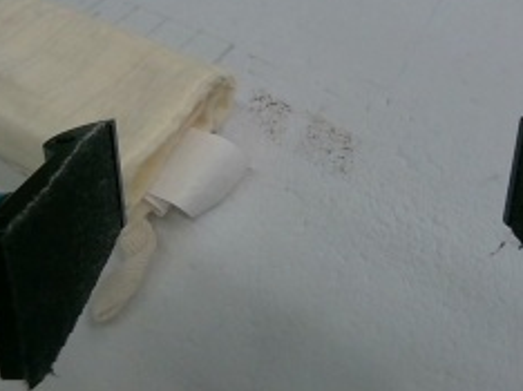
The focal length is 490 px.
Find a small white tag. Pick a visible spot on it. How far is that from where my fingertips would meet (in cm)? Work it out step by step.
Where the fingertips would meet: at (301, 155), depth ~ 11.2 cm
Small white tag: at (197, 175), depth ~ 16.6 cm
Ahead = object depth - fingertip depth = 16.6 - 11.2 = 5.4 cm
Right of the fingertips ~ -3.1 cm
Down from the fingertips ~ 1.0 cm
Straight-line distance = sqrt(ahead**2 + right**2 + down**2) = sqrt(5.4**2 + (-3.1)**2 + 1.0**2) = 6.3 cm
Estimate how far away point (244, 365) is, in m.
0.137
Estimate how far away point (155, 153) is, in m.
0.155
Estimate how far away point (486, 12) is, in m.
0.259
